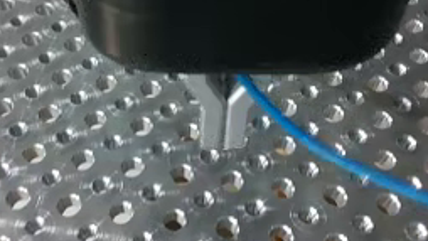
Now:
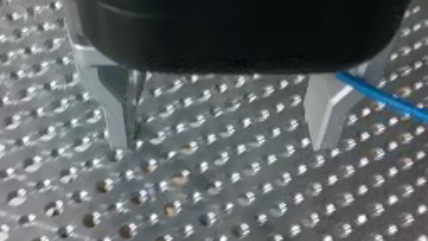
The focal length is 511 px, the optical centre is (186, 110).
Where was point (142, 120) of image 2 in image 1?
hidden
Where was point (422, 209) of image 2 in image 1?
out of view
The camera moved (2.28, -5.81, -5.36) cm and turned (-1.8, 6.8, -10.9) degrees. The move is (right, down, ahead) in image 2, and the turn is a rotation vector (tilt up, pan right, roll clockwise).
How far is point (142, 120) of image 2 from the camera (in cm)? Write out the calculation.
Match in image 1: hidden, so can't triangulate
Estimated depth ≈ 30.8 cm
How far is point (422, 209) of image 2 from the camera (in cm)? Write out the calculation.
Match in image 1: out of view, so can't triangulate
Estimated depth ≈ 32.4 cm
